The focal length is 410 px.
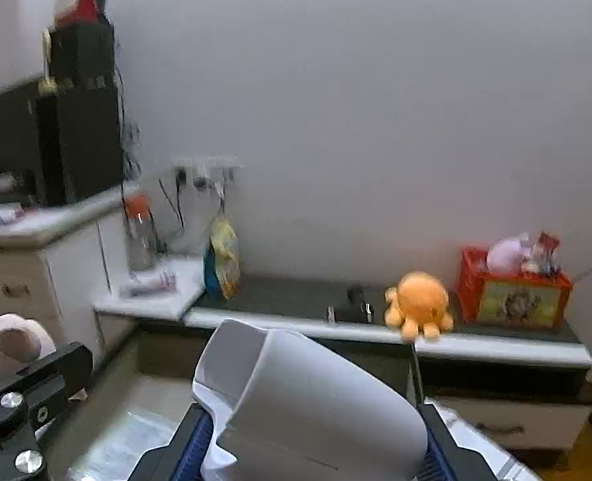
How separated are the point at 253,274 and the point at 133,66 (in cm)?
84.9

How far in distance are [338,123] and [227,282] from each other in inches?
23.09

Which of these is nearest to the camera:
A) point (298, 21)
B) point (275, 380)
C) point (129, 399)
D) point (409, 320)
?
point (275, 380)

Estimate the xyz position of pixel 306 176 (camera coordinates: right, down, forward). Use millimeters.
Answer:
(33, -200, 1263)

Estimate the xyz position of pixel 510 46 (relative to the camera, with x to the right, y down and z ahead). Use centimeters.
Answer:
(62.5, -61.3, 101.5)

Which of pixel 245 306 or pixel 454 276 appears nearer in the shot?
pixel 245 306

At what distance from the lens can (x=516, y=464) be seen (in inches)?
10.21

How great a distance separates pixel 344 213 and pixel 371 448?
1.21m

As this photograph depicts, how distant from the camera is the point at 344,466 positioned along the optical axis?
0.07m

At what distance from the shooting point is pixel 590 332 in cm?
120.8

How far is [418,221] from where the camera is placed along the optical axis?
123.5 cm

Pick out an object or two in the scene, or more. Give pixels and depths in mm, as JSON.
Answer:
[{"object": "white plug adapter", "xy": [310, 425], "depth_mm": 72}]

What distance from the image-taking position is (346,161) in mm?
1225

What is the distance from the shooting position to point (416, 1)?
103.3cm

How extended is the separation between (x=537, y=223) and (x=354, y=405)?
52.11 inches

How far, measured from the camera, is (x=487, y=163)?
3.735 feet

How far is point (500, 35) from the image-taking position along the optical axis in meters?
1.01

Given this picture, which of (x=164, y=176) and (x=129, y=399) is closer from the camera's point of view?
(x=129, y=399)
